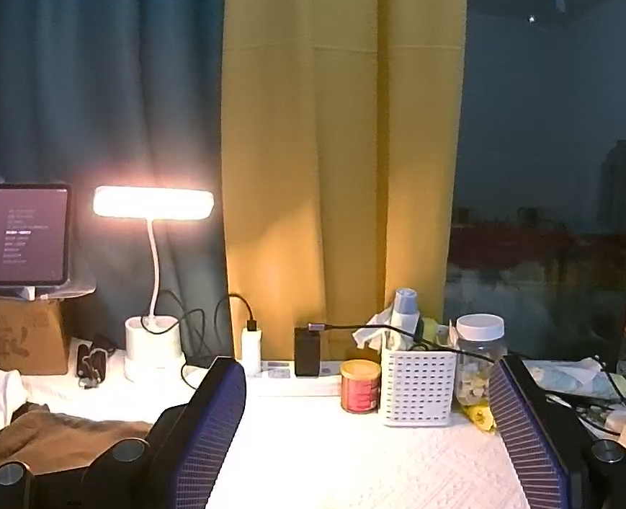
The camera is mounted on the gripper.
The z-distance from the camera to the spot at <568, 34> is 78.0 cm.
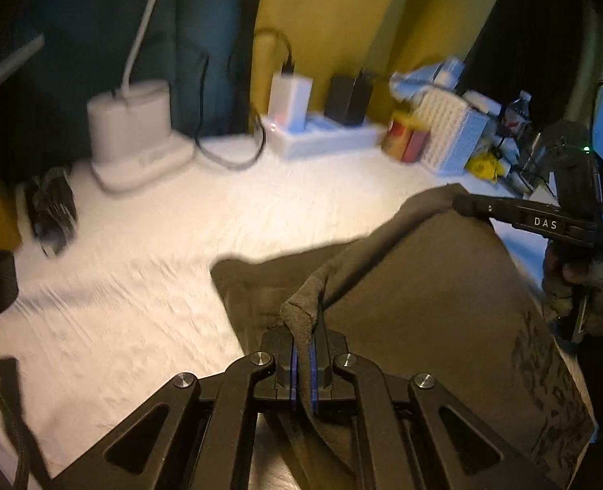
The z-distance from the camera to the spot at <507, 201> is 15.6 cm.
